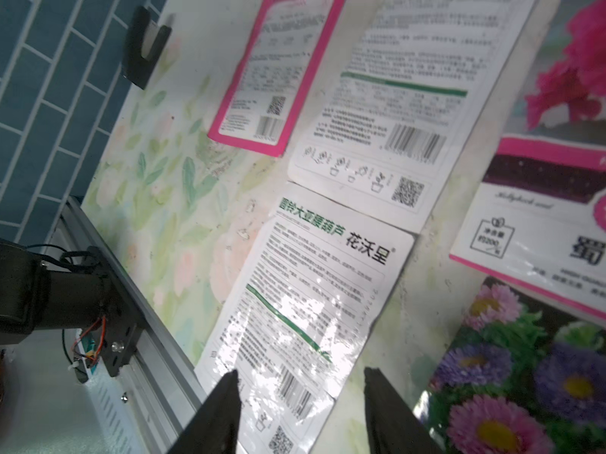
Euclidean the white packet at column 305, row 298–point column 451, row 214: 4.1 inches
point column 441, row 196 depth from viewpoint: 6.0 inches
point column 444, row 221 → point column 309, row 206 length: 3.6 inches
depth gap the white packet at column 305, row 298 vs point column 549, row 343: 2.6 inches
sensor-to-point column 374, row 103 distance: 7.4 inches
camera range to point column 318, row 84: 8.7 inches
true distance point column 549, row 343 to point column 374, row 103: 6.3 inches
